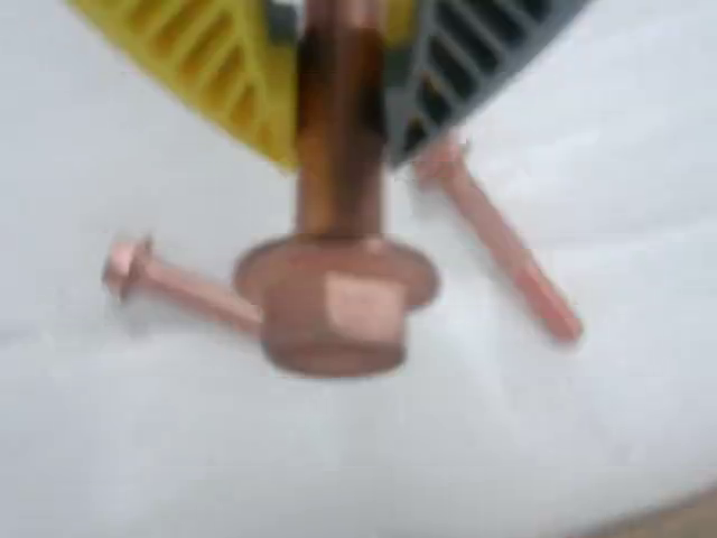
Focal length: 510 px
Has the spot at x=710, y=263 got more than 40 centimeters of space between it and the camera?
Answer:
Nope
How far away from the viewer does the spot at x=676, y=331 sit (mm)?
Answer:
Roughly 283 millimeters
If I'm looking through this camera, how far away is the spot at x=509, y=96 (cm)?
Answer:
Roughly 30.7 centimeters
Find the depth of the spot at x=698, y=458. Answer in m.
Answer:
Roughly 0.276 meters
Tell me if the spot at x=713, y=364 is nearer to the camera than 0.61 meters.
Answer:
Yep
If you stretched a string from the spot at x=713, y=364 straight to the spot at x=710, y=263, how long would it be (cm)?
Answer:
Roughly 5.5 centimeters
